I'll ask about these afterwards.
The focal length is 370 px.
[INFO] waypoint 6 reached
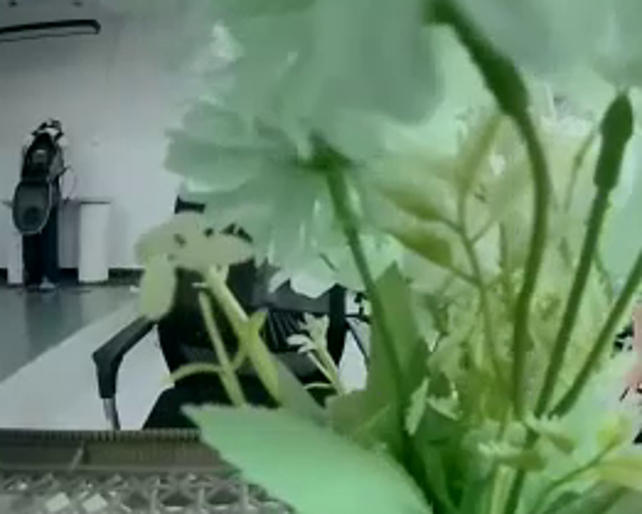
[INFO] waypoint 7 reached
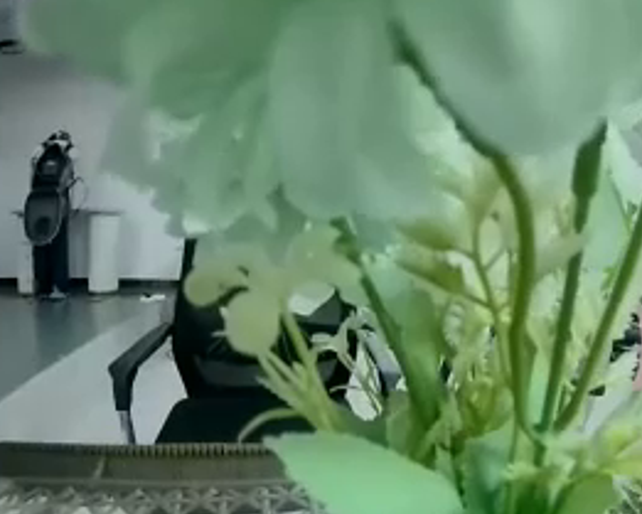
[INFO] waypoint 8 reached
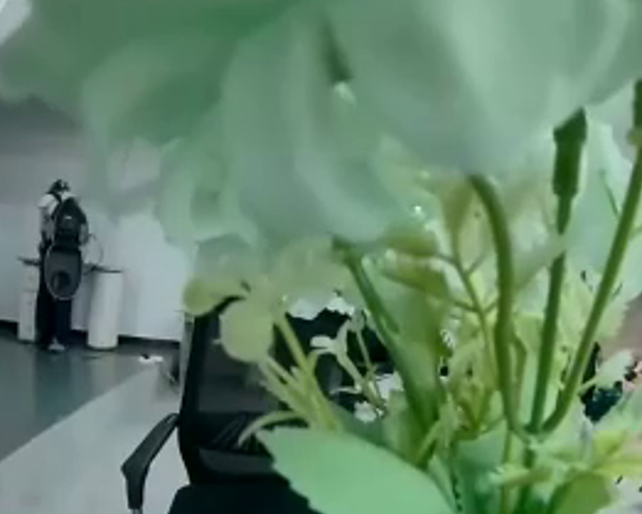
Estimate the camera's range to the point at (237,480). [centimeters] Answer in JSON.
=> {"answer_cm": 101.6}
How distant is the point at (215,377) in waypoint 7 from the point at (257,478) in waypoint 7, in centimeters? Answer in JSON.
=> {"answer_cm": 72.8}
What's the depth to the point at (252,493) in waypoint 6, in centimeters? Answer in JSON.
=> {"answer_cm": 32.1}
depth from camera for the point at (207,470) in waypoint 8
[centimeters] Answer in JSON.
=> {"answer_cm": 100.1}
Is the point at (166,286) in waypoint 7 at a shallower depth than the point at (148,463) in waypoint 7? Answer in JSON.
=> {"answer": false}
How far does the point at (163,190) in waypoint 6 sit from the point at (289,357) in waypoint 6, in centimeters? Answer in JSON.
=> {"answer_cm": 326.3}
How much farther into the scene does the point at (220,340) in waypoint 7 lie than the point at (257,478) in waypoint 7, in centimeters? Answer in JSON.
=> {"answer_cm": 65.8}
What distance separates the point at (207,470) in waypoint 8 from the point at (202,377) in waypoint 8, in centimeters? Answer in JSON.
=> {"answer_cm": 26.5}
